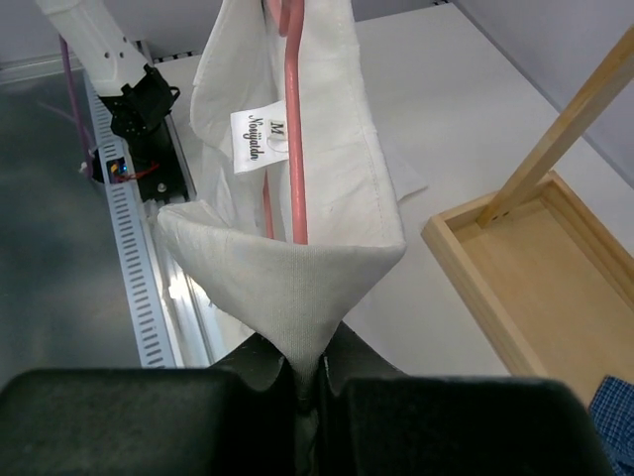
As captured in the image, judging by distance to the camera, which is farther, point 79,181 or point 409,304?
point 79,181

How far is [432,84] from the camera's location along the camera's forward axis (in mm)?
773

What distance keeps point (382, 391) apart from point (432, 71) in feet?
2.859

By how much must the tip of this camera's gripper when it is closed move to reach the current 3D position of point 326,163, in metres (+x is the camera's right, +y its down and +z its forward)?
(0.007, -0.048, -0.010)

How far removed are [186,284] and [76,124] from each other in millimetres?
377

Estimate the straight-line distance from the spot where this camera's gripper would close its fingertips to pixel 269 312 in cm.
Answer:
5.2

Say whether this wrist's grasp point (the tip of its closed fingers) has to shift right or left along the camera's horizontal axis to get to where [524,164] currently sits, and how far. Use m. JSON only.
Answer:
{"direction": "right", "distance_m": 0.267}

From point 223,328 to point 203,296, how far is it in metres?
0.055

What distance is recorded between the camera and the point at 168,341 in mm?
499

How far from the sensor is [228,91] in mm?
192

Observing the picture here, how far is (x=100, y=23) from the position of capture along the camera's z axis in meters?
0.451

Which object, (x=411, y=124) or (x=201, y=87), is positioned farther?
(x=411, y=124)

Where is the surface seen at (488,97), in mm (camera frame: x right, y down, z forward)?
(342, -285, 766)

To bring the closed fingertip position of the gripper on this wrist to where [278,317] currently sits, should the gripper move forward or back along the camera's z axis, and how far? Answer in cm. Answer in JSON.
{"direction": "back", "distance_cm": 5.2}

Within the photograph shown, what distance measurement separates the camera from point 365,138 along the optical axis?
0.137 m

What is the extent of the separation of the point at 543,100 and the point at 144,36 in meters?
0.821

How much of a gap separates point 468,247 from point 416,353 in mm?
188

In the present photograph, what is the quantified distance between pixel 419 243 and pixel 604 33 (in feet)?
1.661

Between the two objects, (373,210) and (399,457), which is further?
(373,210)

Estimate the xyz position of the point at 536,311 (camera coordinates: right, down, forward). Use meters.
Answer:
(0.311, 0.100, 0.546)

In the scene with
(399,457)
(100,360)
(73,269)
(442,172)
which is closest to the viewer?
(399,457)

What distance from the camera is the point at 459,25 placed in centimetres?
88.2

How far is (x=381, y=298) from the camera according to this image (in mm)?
546

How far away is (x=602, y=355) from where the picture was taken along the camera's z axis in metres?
0.520

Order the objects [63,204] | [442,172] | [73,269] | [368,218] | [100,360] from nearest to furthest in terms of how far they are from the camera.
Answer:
[368,218]
[100,360]
[73,269]
[63,204]
[442,172]

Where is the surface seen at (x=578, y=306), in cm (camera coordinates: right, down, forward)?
(37.6, 9.4, 55.3)

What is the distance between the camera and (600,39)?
677 millimetres
